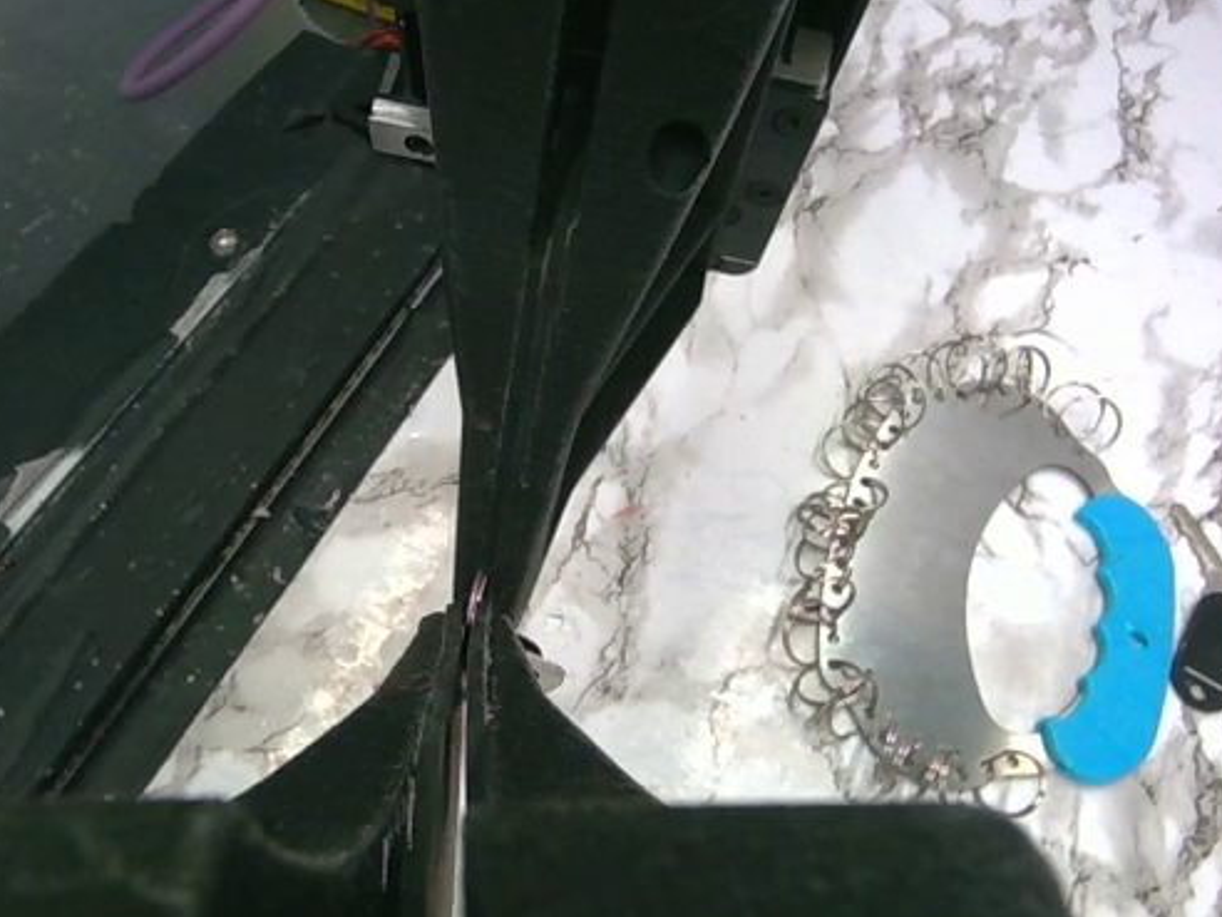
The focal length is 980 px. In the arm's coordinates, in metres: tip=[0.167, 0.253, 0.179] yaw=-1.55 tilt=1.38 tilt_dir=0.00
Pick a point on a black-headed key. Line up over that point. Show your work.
Black-headed key: pixel (1215, 649)
Where the gripper would land: (444, 846)
Offset right in the picture ≈ 0.270 m
Offset up in the picture ≈ 0.065 m
Picture right, in the arm's axes = (cos(yaw), sin(yaw)) = (cos(-1.55), sin(-1.55)) = (0.021, -1.000)
Picture up, in the arm's axes = (-sin(yaw), cos(yaw)) = (1.000, 0.021)
Move = offset right · picture right + offset up · picture up = 0.270 · (0.021, -1.000) + 0.065 · (1.000, 0.021) = (0.071, -0.269) m
Goal = tip + move = (0.167, 0.253) + (0.071, -0.269) = (0.238, -0.016) m
Length of the move = √(0.071² + (-0.269)²) = 0.278 m
Already lined up (within 0.02 m)? 0.278 ≥ 0.02, so no
